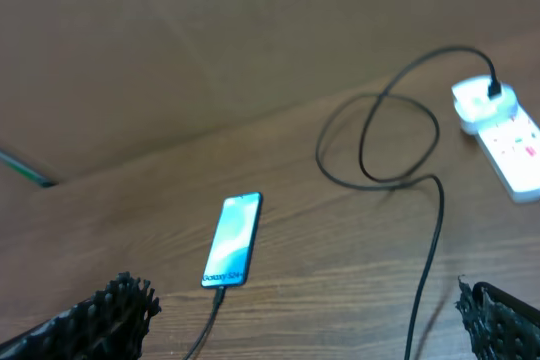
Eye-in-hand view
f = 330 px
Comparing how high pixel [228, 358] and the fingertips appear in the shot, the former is lower.
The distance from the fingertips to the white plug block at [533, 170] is 14.4 inches.
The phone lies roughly 16.5 inches from the fingertips.
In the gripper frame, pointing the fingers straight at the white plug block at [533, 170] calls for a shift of 9.7 inches right and 2.8 inches down.
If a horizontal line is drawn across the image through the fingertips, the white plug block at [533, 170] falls above it.
